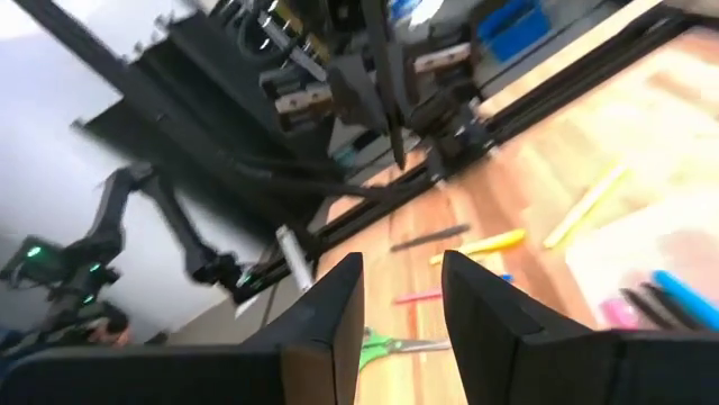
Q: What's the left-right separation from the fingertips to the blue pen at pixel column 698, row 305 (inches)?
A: right: 9.6 in
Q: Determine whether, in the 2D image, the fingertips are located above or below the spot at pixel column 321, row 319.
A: above
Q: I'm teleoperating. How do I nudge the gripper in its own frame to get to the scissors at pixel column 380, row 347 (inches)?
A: right: 0.3 in, then down: 11.4 in, then forward: 11.1 in
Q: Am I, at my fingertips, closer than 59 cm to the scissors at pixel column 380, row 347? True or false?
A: true
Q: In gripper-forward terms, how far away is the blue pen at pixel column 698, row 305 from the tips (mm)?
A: 135 mm
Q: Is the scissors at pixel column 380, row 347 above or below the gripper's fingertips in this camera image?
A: below
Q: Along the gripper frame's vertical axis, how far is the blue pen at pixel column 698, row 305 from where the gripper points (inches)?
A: down: 4.6 in
